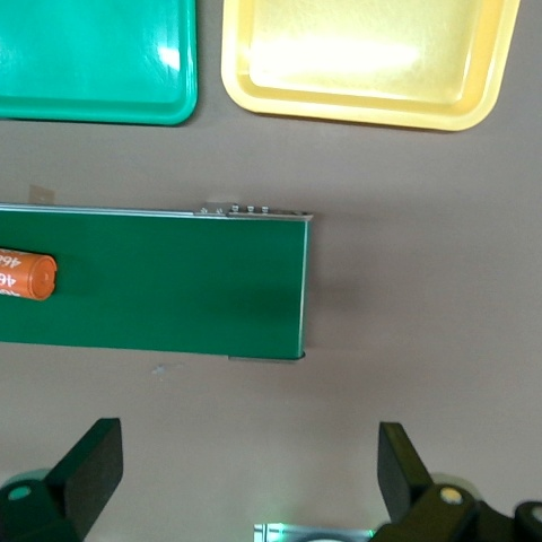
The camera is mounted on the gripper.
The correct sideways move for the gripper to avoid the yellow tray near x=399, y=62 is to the left.
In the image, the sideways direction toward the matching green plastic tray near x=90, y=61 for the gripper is left.
